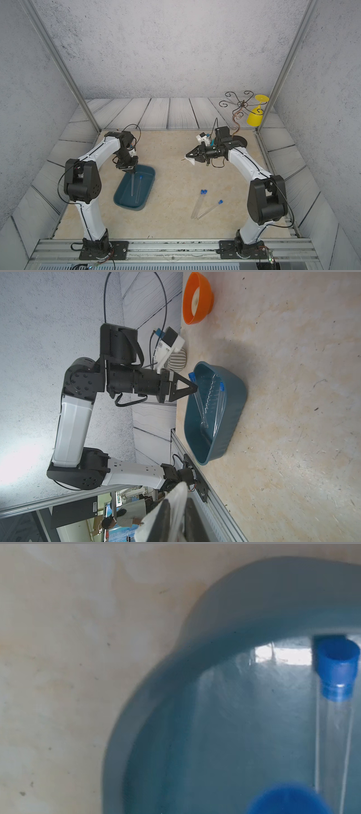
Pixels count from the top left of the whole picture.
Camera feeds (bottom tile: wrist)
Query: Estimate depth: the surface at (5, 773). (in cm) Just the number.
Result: 18.2
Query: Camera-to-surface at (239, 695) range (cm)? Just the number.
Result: 14.6
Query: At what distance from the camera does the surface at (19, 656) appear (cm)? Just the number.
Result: 14.6
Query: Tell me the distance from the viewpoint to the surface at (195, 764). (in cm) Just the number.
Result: 16.6
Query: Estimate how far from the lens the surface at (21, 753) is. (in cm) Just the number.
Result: 17.4
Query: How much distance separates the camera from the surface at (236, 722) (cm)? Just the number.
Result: 15.3
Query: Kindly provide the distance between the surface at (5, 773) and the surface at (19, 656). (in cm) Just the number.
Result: 5.9
